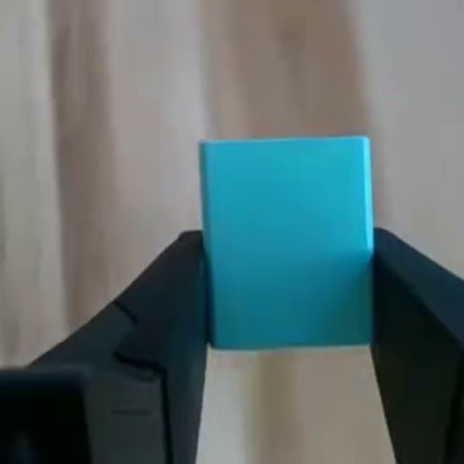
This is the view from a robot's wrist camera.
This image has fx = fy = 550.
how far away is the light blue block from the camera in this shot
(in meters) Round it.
The picture puts the light blue block at a depth of 0.10 m.
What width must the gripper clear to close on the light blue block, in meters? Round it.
The estimated width of the light blue block is 0.03 m.
